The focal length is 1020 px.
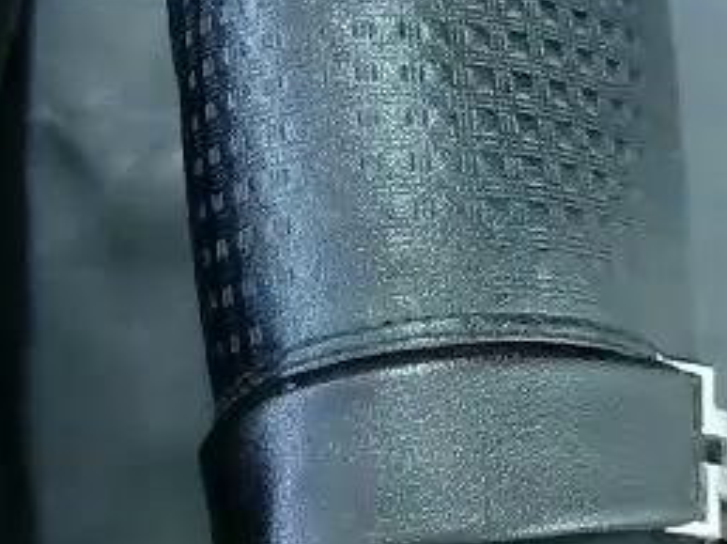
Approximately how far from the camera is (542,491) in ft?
0.344

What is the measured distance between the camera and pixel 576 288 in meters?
0.115

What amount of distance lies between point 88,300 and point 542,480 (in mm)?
153

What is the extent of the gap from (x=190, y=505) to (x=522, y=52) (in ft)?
0.513

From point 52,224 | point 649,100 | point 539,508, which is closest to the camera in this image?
point 539,508

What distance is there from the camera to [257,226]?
119mm

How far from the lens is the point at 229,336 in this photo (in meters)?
0.120

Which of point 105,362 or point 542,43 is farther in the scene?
point 105,362

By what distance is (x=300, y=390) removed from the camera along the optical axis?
0.361ft

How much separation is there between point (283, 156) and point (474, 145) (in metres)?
0.022

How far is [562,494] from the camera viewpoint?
105mm

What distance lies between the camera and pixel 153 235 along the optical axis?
23.2 centimetres

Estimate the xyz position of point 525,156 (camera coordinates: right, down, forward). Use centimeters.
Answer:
(1.9, -1.3, 11.7)

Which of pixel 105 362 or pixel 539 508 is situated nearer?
pixel 539 508

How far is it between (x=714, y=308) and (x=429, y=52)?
149 millimetres

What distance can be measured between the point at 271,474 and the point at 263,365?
0.013m

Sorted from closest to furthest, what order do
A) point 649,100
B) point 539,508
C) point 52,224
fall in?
point 539,508 → point 649,100 → point 52,224

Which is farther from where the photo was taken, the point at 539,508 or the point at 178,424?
the point at 178,424

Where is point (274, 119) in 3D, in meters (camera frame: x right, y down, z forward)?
(-0.010, -0.018, 0.119)

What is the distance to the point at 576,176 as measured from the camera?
0.119 metres

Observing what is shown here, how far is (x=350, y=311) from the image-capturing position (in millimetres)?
111

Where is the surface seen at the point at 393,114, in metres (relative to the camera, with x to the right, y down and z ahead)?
(0.004, -0.018, 0.115)

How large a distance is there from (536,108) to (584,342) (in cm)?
2.8
